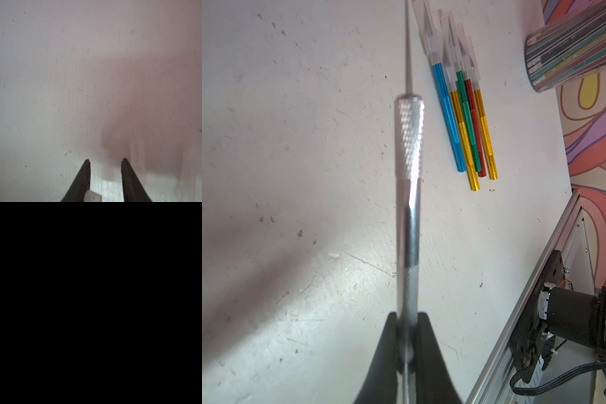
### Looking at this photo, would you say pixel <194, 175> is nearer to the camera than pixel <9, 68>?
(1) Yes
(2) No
1

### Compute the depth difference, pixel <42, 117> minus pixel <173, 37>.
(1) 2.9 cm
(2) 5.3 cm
1

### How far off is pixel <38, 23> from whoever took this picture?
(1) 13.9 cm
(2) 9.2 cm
1

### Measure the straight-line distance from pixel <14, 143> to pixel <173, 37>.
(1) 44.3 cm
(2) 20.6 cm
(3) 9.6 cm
2

